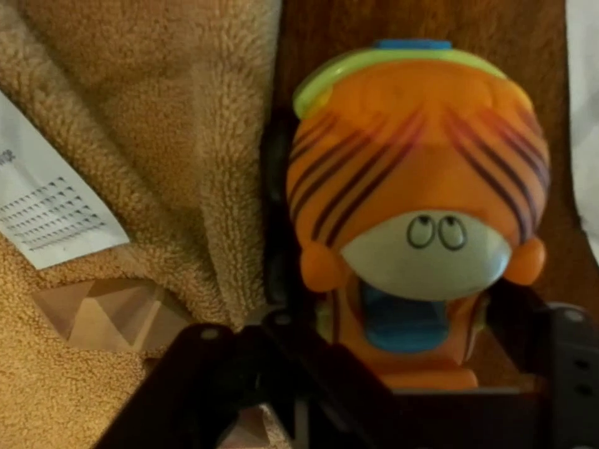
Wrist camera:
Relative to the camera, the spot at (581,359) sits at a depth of 0.096m.
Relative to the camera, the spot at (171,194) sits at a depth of 0.175m.
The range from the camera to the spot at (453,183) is 0.112m.
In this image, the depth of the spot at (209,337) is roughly 0.113m.
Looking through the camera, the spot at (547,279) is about 0.198m away.
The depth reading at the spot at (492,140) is 0.113m.
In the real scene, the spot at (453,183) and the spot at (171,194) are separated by 0.107m, point to point.
